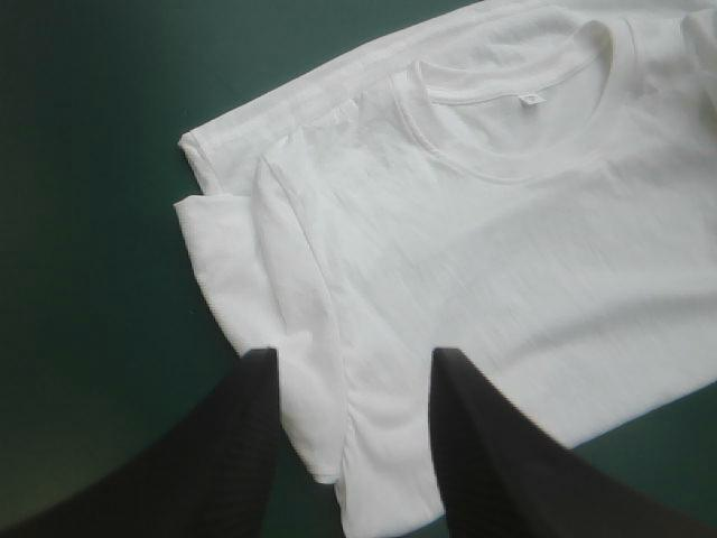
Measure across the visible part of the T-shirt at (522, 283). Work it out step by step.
Real size ≈ 28.9 cm
Edges: (413, 63), (596, 433)
Size in pixels = √((596 − 413)² + (433 − 63)²) = 413 px
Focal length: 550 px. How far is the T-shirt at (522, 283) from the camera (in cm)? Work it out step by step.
Distance from the camera = focal length × real size ÷ size in pixels = 550 × 28.9 ÷ 413 = 38.5 cm
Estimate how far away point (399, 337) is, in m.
0.365
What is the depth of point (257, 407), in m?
0.095
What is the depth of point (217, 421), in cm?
8.5
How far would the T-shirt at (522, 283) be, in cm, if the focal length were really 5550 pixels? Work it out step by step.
Distance from the camera = focal length × real size ÷ size in pixels = 5550 × 28.9 ÷ 413 = 388.4 cm
